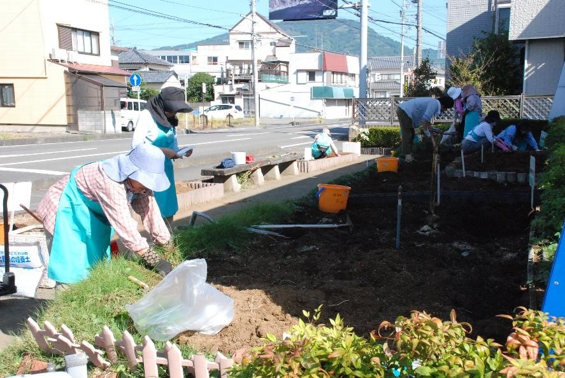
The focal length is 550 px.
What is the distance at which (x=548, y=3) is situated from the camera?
1892cm

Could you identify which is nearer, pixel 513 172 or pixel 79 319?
pixel 79 319

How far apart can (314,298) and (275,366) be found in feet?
6.67

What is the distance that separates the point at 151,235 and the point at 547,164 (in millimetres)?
5746

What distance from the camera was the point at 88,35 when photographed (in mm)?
30094

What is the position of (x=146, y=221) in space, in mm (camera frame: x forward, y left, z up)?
(4320, 1057, -256)

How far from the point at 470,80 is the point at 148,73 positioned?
45.9m

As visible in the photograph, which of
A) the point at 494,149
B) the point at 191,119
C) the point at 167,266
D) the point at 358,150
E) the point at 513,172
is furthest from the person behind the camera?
the point at 191,119

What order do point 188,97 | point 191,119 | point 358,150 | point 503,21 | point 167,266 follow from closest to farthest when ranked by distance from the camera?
point 167,266, point 358,150, point 503,21, point 191,119, point 188,97

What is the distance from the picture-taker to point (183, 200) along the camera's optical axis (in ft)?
27.2

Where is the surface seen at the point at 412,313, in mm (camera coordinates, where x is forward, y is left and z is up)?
(2268, -531, -509)

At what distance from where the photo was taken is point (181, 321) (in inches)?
130

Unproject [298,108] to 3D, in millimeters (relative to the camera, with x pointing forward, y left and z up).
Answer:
(60844, -1747, 8840)

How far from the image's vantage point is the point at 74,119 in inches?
1124

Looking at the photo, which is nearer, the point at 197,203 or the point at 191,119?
the point at 197,203

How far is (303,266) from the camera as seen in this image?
16.1 feet

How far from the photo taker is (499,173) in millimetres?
8727

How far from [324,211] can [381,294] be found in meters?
3.14

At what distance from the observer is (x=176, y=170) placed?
14234mm

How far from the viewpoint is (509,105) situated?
18188 millimetres

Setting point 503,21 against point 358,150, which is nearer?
point 358,150

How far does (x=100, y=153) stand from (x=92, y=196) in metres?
13.5

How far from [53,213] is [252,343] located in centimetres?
174
